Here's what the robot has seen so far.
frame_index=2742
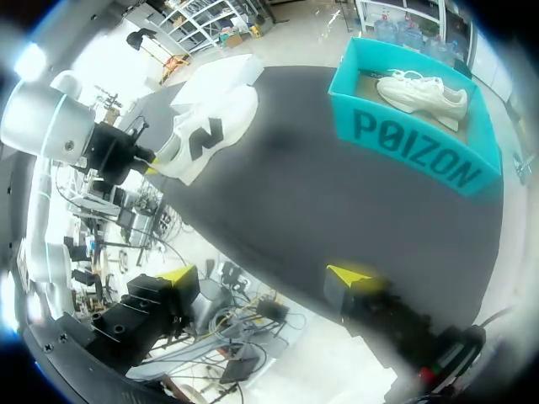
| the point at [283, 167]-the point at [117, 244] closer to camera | the point at [283, 167] |
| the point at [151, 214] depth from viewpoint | 1.78 m |
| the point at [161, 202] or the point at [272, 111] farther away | the point at [161, 202] |
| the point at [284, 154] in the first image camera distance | 0.46 m |
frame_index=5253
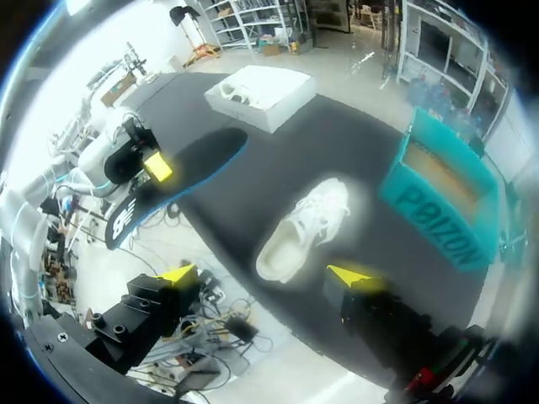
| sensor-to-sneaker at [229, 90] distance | 0.63 m |
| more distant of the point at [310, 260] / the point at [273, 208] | the point at [273, 208] |
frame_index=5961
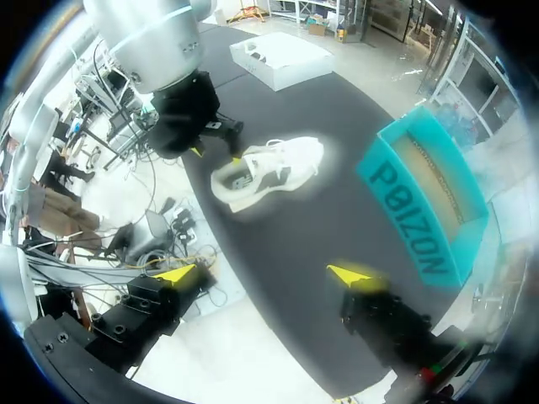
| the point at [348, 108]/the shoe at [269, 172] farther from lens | the point at [348, 108] |
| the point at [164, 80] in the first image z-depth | 3.45 m |
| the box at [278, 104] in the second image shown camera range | 0.51 m |
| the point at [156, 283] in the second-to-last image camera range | 0.07 m |
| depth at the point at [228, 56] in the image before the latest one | 3.03 m |
